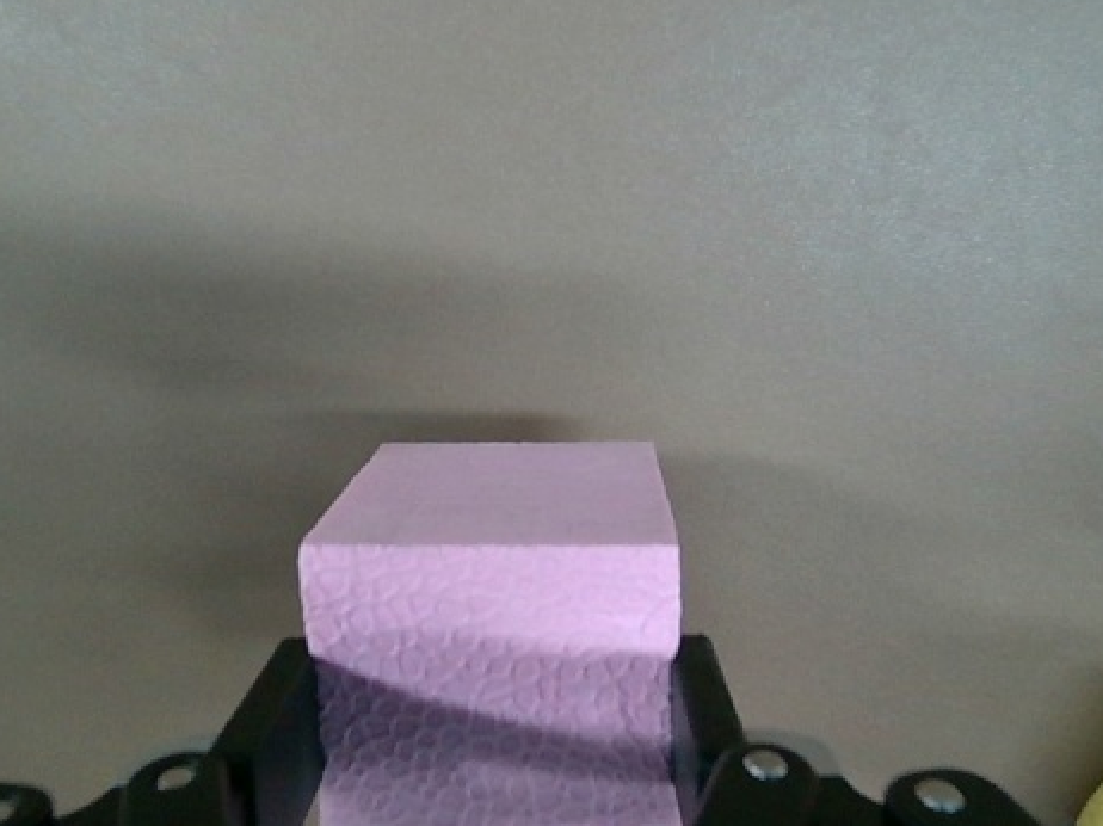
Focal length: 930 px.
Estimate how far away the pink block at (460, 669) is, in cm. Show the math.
Real size: about 5.4 cm
Endpoints: (321, 669), (667, 669)
Size in pixels = 667 - 321 = 346 px
Distance = focal length * real size / size in pixels = 930 * 5.4 / 346 = 14.5 cm
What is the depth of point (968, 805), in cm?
10.2
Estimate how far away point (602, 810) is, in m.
0.148
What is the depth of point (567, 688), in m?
0.144
